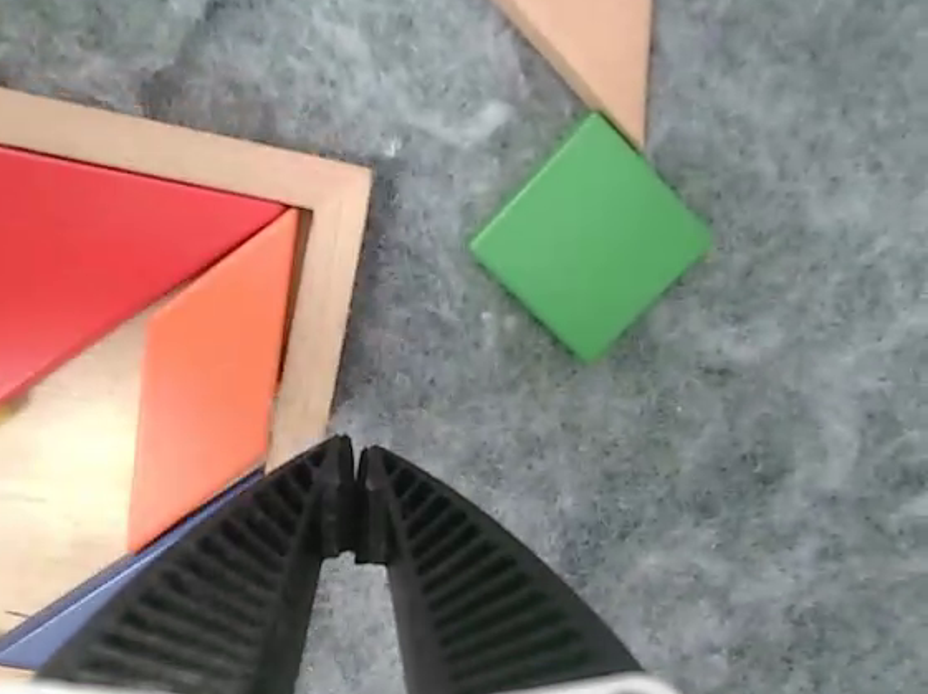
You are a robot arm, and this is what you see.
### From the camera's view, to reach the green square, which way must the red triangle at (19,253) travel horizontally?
Right.

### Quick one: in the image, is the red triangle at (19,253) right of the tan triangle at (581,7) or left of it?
Left.

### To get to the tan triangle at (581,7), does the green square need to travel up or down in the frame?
Up.

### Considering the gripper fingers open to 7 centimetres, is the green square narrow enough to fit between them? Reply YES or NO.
YES.

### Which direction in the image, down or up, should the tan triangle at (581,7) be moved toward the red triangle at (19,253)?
Down.

